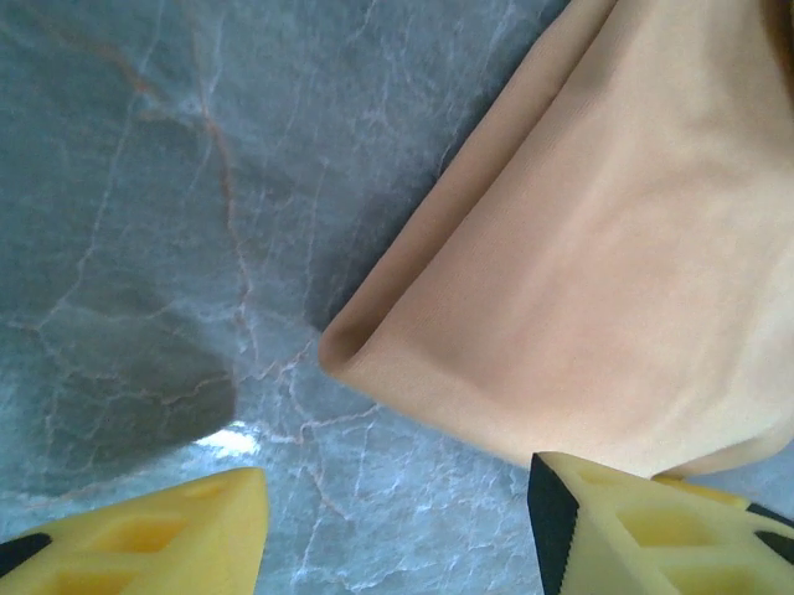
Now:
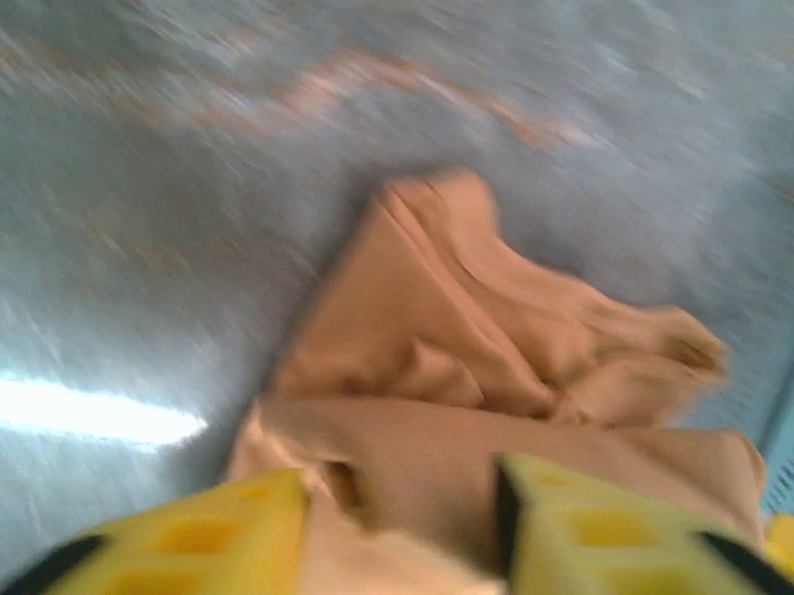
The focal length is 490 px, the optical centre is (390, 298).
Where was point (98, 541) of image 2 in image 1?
on the gripper
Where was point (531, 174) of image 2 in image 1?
out of view
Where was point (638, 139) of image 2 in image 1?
out of view
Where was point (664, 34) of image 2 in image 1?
out of view
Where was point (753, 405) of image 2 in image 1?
out of view
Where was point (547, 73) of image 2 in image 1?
out of view
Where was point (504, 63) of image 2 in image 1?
out of view
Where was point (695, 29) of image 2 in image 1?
out of view
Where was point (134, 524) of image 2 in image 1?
on the gripper
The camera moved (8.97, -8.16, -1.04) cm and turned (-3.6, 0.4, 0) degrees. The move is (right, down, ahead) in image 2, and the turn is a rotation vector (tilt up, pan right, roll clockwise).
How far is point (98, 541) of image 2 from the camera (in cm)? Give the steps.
Match in image 1: it moves with the camera, so can't triangulate
Estimated depth ≈ 6.4 cm
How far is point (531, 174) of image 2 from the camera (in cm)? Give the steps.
Match in image 1: out of view, so can't triangulate
Estimated depth ≈ 13.6 cm
